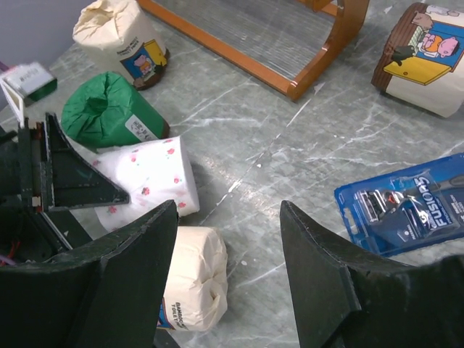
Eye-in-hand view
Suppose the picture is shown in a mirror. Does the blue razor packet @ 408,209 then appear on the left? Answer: Yes.
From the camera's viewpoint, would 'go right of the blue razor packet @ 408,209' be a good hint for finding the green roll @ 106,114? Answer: No.
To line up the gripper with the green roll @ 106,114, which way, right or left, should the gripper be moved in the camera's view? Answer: Left.
